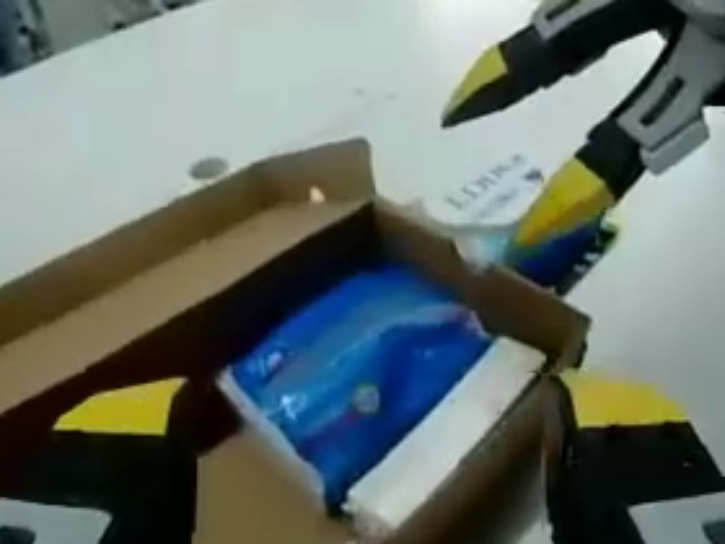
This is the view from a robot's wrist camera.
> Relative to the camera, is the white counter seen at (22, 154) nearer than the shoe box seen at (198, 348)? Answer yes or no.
No
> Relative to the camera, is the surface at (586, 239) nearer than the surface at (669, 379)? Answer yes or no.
No
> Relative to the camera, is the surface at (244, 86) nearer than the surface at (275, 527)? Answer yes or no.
No
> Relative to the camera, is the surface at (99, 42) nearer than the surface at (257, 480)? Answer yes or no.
No
